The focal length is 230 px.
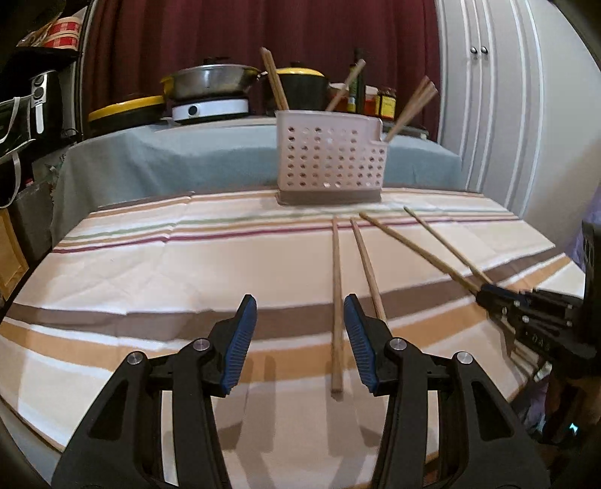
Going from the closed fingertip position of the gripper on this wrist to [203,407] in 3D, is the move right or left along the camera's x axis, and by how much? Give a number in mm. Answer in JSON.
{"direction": "left", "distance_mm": 27}

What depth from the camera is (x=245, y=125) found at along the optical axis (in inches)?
21.86

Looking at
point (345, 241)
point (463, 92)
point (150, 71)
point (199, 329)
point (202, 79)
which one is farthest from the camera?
point (463, 92)

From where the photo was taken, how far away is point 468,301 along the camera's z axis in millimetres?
182

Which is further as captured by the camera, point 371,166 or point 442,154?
point 442,154

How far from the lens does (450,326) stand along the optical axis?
0.522 ft

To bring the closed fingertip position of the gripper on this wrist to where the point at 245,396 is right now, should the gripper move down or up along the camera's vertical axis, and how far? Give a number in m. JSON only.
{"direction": "down", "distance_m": 0.059}

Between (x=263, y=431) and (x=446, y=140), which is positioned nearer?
(x=263, y=431)

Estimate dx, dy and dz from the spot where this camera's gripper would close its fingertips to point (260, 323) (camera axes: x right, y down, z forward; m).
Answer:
(-0.030, 0.026, 0.037)

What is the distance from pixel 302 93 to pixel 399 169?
36.8 cm

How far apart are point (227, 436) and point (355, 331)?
0.096 metres

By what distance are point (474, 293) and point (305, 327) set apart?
0.600 feet

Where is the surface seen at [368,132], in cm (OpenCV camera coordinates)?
(10.6, -17.2, 32.1)

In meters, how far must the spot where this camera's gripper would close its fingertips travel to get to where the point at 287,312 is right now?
0.053

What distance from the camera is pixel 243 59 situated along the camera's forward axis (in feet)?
2.578

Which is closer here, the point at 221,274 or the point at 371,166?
the point at 221,274

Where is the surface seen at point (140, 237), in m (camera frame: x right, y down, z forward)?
(-0.222, -0.008, 0.266)

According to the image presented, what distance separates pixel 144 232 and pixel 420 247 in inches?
14.86

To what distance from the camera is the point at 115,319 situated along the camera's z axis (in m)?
0.147

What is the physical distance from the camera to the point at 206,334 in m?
0.153

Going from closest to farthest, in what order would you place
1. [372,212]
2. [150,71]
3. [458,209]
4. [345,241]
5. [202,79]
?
[345,241] < [372,212] < [458,209] < [202,79] < [150,71]

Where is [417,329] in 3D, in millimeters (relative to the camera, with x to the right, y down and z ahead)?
(94, 69, 160)

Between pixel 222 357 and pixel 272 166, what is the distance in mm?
521

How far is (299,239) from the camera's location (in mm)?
274

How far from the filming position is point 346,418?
0.345 ft

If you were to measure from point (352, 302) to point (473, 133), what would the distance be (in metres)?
1.150

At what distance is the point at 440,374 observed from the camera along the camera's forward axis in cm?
6.2
